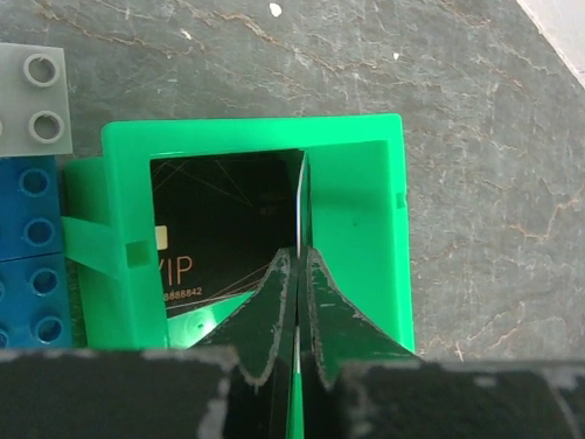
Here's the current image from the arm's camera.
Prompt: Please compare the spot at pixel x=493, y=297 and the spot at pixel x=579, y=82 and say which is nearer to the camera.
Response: The spot at pixel x=493, y=297

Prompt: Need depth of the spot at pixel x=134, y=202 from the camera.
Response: 13.5 centimeters

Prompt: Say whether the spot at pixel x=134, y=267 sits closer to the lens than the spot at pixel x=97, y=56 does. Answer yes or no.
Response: Yes

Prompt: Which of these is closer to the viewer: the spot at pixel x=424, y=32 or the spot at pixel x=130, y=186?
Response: The spot at pixel x=130, y=186

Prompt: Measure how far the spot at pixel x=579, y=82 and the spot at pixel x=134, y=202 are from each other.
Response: 52.5 centimeters

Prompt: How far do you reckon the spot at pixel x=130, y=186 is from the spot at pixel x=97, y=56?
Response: 9.5 centimeters

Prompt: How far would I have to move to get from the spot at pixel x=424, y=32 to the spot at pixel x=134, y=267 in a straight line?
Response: 27.8 centimeters

